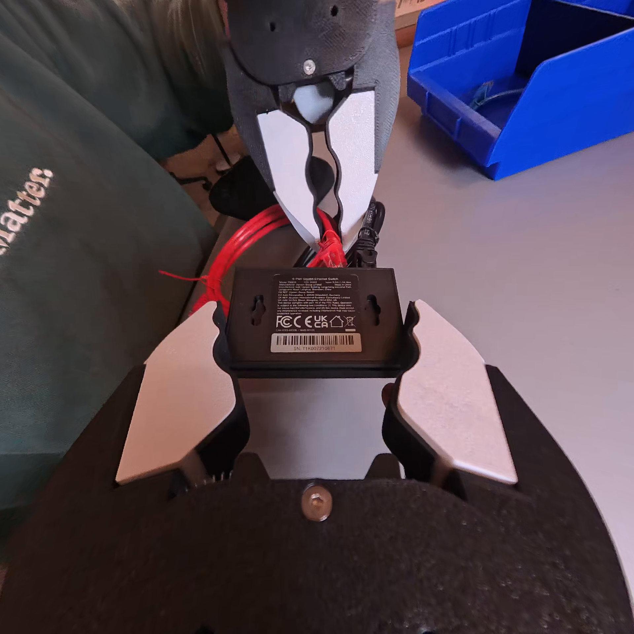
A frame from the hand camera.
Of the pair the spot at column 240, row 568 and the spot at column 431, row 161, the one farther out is the spot at column 431, row 161.
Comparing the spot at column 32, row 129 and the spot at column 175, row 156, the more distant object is the spot at column 175, row 156.
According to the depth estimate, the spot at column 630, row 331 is 184 mm from the camera.
